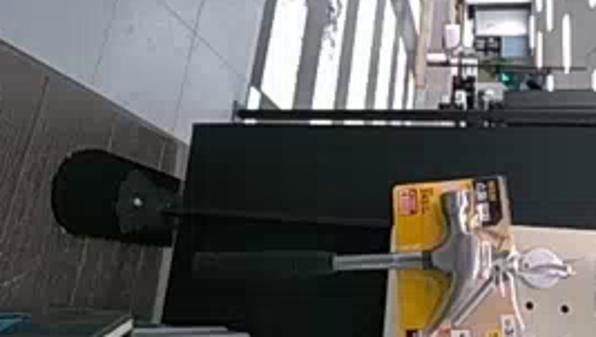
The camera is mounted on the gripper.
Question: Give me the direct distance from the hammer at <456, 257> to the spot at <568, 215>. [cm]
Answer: Approx. 19.1 cm

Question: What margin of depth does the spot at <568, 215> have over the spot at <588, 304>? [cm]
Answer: Approx. 6.1 cm

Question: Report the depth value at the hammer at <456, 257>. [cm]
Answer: Approx. 34.6 cm

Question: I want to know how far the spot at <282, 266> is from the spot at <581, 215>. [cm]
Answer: Approx. 30.4 cm

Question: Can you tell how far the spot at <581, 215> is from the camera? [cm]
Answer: Approx. 45.2 cm

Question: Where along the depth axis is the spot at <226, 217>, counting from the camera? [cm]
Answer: Approx. 55.3 cm

